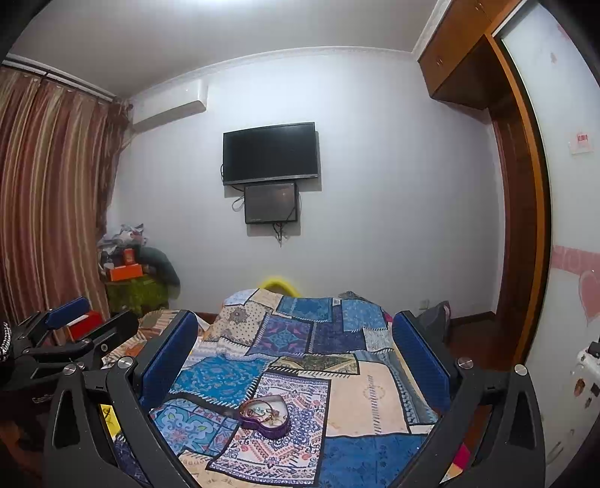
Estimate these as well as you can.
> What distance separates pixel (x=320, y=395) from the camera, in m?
0.5 metres
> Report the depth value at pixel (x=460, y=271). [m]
1.6 metres
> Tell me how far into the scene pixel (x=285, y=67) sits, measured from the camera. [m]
1.6 metres
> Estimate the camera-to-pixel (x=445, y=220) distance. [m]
1.6 metres
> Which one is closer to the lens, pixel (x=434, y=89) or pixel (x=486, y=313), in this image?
Pixel (x=434, y=89)
